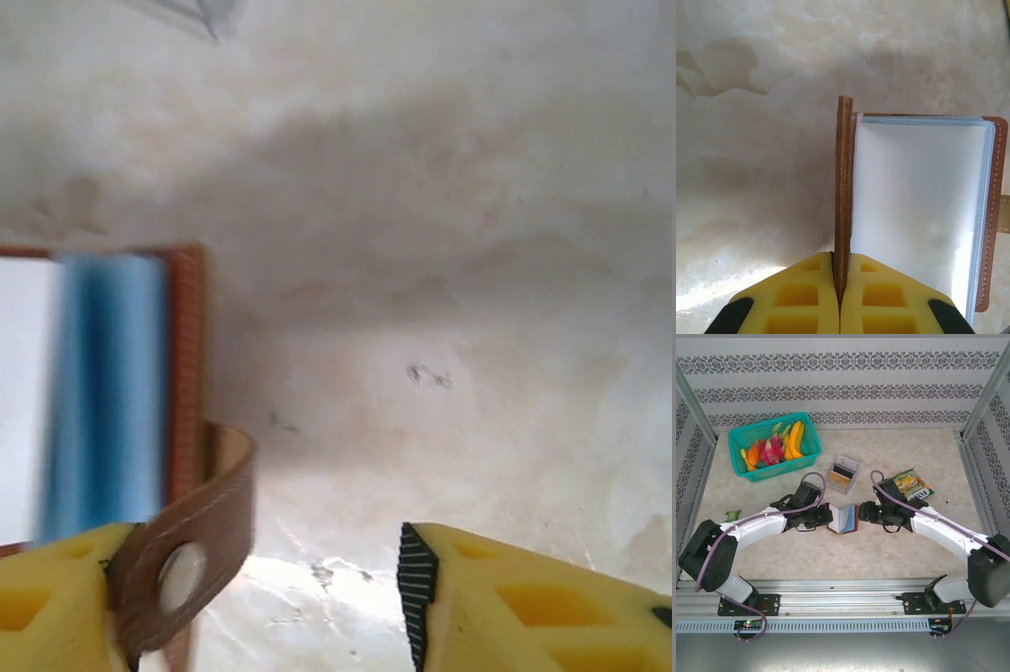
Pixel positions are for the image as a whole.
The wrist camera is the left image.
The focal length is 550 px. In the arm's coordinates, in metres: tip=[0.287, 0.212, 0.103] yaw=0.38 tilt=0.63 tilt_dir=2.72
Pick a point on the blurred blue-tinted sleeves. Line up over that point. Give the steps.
Blurred blue-tinted sleeves: at (111, 399)
Going straight down, the gripper lands at: (403, 446)
Offset right in the image ≈ -0.053 m
Offset up in the image ≈ 0.021 m
Image right, in the arm's axes = (cos(yaw), sin(yaw)) = (cos(0.38), sin(0.38)) = (0.929, 0.371)
Image up, in the arm's axes = (-sin(yaw), cos(yaw)) = (-0.371, 0.929)
Move = offset right × image right + offset up × image up = -0.053 × (0.929, 0.371) + 0.021 × (-0.371, 0.929) = (-0.057, 0.000) m
New position = tip + move = (0.287, 0.212) + (-0.057, 0.000) = (0.230, 0.212) m
Length of the move = √((-0.057)² + 0.000²) = 0.057 m
Lined up before the move (within 0.02 m)? 0.057 ≥ 0.02, so no
